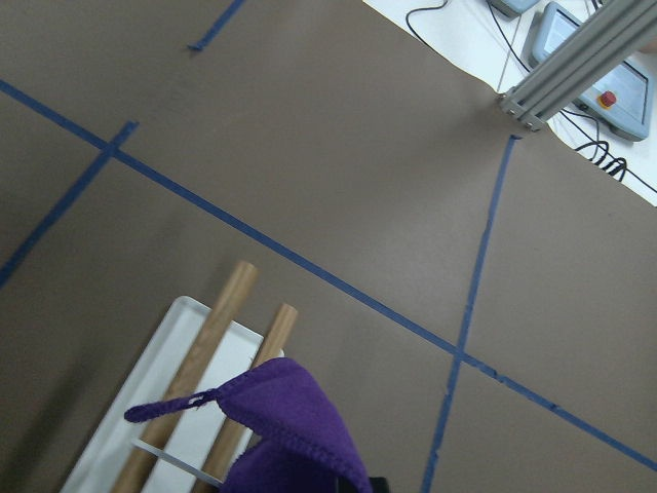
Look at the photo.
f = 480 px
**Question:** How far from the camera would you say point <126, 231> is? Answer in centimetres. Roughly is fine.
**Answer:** 43 cm

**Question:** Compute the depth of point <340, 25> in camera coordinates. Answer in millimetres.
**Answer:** 633 mm

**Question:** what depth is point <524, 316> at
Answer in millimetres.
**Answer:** 565 mm

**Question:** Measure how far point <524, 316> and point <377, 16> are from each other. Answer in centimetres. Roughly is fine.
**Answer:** 45 cm

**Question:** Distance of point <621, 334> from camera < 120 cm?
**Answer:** yep

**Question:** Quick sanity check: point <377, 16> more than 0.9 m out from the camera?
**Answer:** nope

